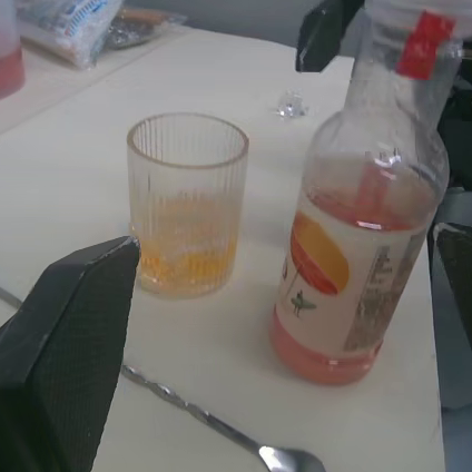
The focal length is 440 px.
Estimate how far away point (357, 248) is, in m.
0.19
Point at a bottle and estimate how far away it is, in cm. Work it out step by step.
Location: (375, 177)
Endpoints: (307, 156), (445, 186)
Apparent size = sqrt((445 - 307)^2 + (186 - 156)^2) = 141 px
Real size: about 5.9 cm
Distance = focal length * real size / apparent size = 440 * 5.9 / 141 = 18.4 cm
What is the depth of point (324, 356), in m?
0.22
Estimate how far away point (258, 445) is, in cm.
20.3
